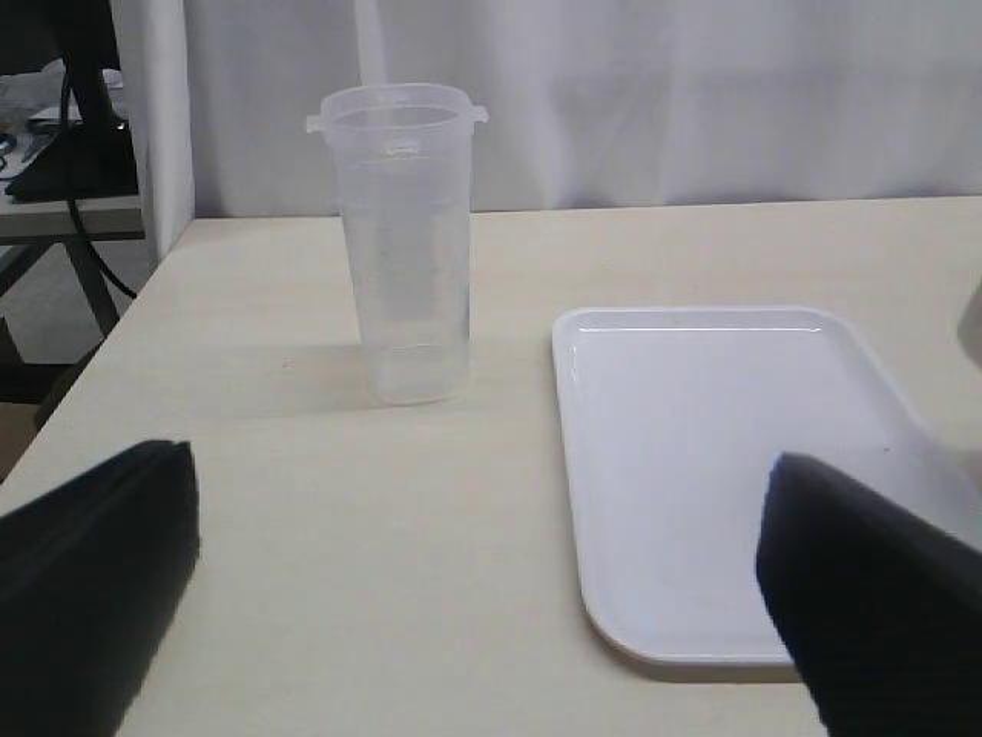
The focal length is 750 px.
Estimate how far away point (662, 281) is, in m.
0.565
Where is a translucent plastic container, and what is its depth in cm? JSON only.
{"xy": [396, 138], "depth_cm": 35.3}
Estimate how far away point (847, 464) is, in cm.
39.1
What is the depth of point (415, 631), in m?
0.315
